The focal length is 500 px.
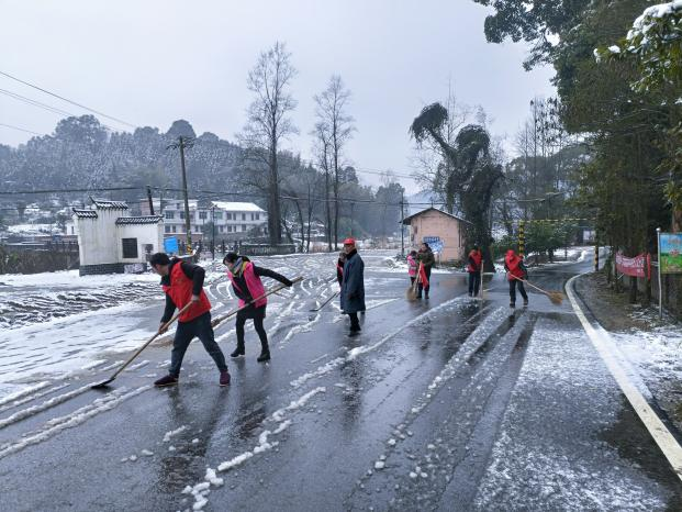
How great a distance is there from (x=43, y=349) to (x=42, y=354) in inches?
16.5

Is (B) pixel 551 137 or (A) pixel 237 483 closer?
(A) pixel 237 483

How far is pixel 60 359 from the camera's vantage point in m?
7.58

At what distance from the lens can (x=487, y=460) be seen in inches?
152

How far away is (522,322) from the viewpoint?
33.1 ft

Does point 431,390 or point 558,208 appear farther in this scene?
point 558,208

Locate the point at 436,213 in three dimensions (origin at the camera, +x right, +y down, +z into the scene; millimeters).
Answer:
(5919, -2619, 31203)

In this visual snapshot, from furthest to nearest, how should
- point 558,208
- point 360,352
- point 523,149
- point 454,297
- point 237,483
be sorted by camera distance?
point 523,149 > point 558,208 > point 454,297 > point 360,352 > point 237,483

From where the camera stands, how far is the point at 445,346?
7859mm

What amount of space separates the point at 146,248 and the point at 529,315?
70.2ft

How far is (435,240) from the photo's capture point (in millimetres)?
30406

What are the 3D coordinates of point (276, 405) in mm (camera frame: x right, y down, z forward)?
(-666, 1540, 5176)

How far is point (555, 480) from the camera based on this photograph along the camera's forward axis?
3.53 metres

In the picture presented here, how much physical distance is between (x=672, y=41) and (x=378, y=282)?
16.1 m

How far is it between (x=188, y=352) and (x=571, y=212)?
3947cm

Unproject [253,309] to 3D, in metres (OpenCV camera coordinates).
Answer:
(-1.27, 0.77, 7.29)

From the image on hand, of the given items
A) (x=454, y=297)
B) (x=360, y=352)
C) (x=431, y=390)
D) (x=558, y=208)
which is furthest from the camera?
(x=558, y=208)

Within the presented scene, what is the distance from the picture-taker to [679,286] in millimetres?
9945

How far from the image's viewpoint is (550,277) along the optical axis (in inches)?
921

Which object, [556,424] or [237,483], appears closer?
[237,483]

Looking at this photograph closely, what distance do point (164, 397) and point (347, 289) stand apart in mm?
4000

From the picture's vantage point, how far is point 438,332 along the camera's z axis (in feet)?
29.7

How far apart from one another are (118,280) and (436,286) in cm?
1348
